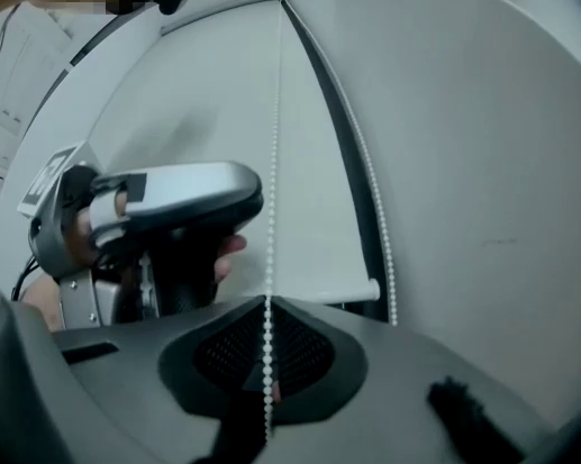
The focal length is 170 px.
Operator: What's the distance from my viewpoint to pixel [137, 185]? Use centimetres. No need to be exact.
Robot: 7 cm
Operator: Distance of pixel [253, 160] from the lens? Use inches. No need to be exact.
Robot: 9 in
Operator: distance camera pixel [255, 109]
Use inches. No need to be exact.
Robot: 9 in
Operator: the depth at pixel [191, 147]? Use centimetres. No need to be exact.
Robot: 23 cm
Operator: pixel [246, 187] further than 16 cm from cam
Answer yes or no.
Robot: No
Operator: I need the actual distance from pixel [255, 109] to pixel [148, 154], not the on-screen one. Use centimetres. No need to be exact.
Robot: 22 cm
